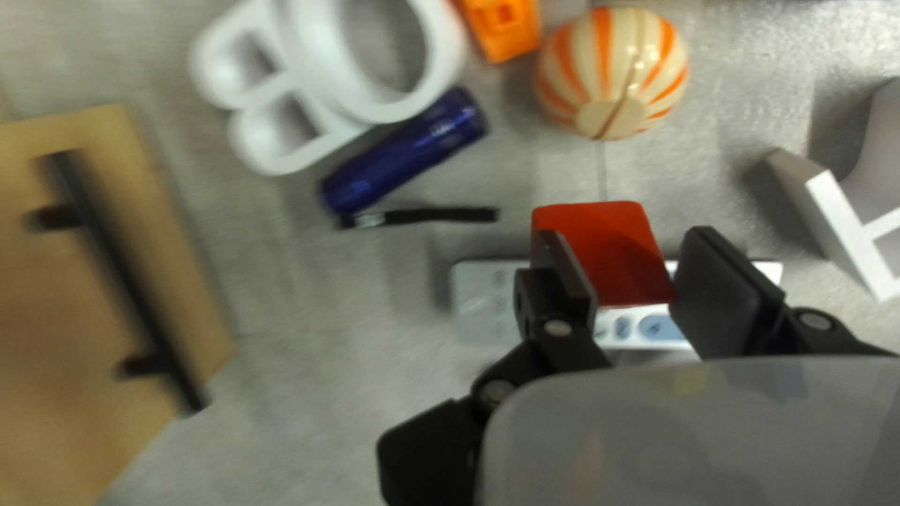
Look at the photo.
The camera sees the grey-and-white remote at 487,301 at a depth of 0.234 m.
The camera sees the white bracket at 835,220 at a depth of 0.183 m.
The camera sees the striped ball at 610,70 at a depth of 0.164 m.
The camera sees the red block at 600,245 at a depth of 0.166 m.
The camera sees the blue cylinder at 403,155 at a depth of 0.215 m.
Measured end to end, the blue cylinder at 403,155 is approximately 0.082 m.
